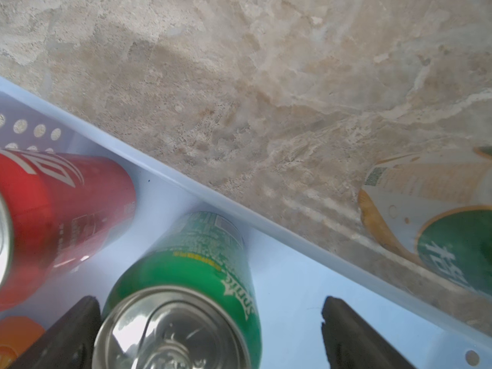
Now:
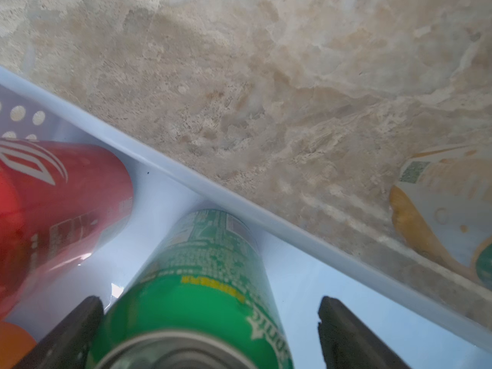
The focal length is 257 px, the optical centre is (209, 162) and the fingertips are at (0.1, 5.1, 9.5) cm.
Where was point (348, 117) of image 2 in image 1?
[321, 130]
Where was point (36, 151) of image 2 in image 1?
[59, 160]
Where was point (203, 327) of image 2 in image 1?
[188, 284]
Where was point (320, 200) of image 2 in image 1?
[299, 202]
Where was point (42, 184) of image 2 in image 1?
[66, 186]
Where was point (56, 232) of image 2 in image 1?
[76, 224]
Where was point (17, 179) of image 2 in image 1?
[49, 181]
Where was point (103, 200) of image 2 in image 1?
[111, 202]
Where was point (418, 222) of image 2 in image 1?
[378, 219]
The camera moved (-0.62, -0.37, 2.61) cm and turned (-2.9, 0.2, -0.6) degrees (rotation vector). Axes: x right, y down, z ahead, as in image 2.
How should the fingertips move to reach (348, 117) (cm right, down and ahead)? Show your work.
Match in image 1: (321, 130)
Lens distortion: small
Corrected for the turn = (321, 130) rotated by (2.9, -0.2, 0.6) degrees = (321, 118)
Parallax in x = 321 - 348 = -27 px
Pixels from centre = 321 - 209 = 112 px
Depth = (focal length × move right - pixels from centre × move ahead) / parallax = (257 × (-0.62) - 112 × 2.61) / (-27) = (-159.34 - 292.32) / (-27) = -451.66 / (-27) = 16.7 cm
Right of the camera = (x - centre x) × depth / focal length = (348 - 209) × 16.7 / 257 = 9.0 cm
Down from the camera = (y - centre y) × depth / focal length = (117 - 162) × 16.7 / 257 = -2.9 cm
Offset = (right, down, depth) - fingertips = (9.0, -2.9, 16.7) - (0.1, 5.1, 9.5) = (8.9, -8.0, 7.2) cm
Between the fingers? no
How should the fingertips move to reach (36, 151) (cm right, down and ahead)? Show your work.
Match in image 1: (59, 160)
Lens distortion: small
Corrected for the turn = (59, 160) rotated by (2.9, -0.2, 0.6) degrees = (58, 145)
Parallax in x = 58 - 36 = 22 px
Pixels from centre = 58 - 209 = -151 px
Depth = (focal length × move right - pixels from centre × move ahead) / parallax = (257 × (-0.62) - (-151) × 2.61) / 22 = (-159.34 - (-394.11)) / 22 = 234.77 / 22 = 10.7 cm
Right of the camera = (x - centre x) × depth / focal length = (36 - 209) × 10.7 / 257 = -7.2 cm
Down from the camera = (y - centre y) × depth / focal length = (151 - 162) × 10.7 / 257 = -0.5 cm
Offset = (right, down, depth) - fingertips = (-7.2, -0.5, 10.7) - (0.1, 5.1, 9.5) = (-7.3, -5.6, 1.2) cm
Between the fingers? no
